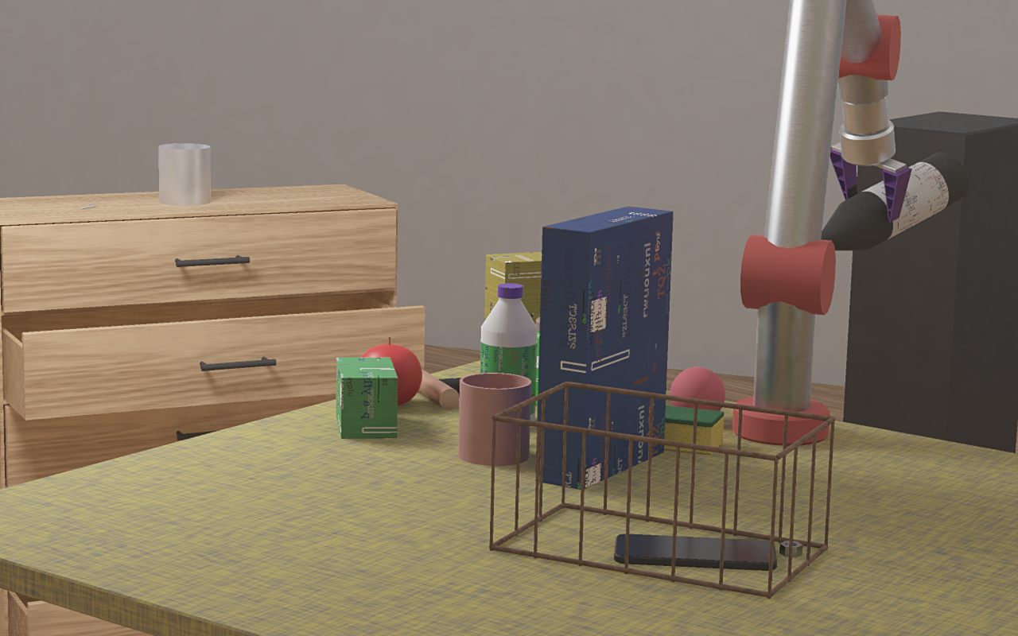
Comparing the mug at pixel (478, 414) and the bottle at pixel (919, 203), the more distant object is the bottle.
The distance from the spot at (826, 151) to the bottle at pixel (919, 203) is 0.5 m.
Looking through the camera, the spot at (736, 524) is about 2.1 m away.
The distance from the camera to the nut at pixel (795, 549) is 2.1 m.
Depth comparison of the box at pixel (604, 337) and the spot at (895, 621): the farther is the box at pixel (604, 337).
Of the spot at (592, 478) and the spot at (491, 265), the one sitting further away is the spot at (491, 265).
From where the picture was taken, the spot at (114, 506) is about 2.2 m away.
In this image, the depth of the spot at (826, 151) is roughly 2.5 m.
